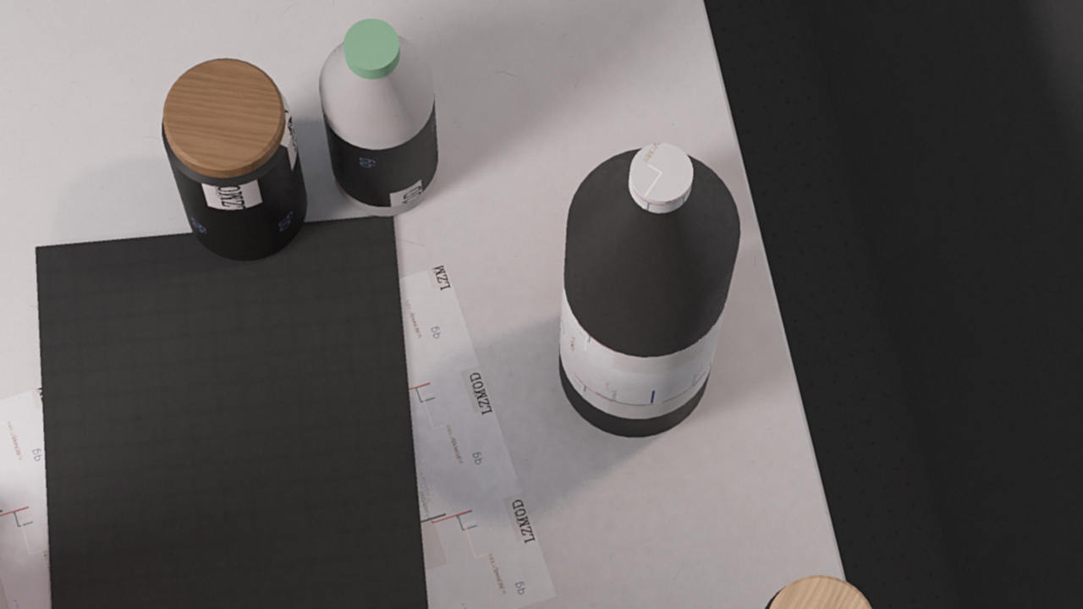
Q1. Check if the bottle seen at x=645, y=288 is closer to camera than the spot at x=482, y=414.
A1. yep

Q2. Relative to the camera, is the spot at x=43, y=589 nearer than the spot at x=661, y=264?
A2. nope

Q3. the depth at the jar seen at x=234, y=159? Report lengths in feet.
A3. 4.9

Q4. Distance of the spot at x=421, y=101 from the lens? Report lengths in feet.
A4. 5.0

